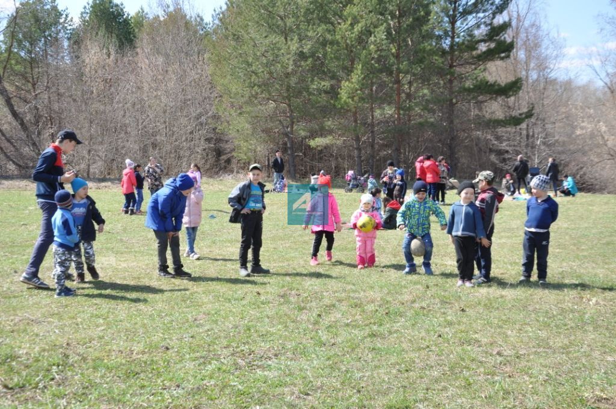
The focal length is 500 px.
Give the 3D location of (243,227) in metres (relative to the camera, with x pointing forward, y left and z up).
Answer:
(8.48, 1.09, -0.39)

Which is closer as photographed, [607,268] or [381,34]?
[607,268]

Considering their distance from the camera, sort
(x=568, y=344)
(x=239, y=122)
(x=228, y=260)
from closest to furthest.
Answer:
(x=568, y=344) < (x=228, y=260) < (x=239, y=122)

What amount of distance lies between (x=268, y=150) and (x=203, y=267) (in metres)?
29.3

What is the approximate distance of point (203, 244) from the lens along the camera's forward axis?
11.9 meters

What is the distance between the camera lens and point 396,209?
47.0ft

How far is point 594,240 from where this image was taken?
12312 millimetres

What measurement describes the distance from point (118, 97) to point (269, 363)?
32.7 m

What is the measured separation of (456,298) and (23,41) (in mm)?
33836

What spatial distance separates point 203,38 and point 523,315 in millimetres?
40642

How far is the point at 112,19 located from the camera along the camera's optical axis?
46938 millimetres

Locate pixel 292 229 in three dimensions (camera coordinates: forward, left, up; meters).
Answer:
(14.39, 0.44, -0.72)

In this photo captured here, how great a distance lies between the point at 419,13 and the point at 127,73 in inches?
860

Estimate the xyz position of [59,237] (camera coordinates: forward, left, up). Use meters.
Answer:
(7.02, 3.50, -0.46)

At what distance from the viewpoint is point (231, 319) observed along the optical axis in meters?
6.11

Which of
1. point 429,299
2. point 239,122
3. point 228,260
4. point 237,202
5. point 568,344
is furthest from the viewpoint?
point 239,122

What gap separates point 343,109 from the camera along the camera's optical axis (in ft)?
102

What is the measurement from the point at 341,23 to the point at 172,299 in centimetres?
2675

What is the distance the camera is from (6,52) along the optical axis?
31.1 metres

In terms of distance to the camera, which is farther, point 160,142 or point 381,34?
point 160,142

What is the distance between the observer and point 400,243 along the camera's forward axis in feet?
39.9

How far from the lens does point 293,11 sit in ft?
99.8

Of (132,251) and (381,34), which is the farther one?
(381,34)
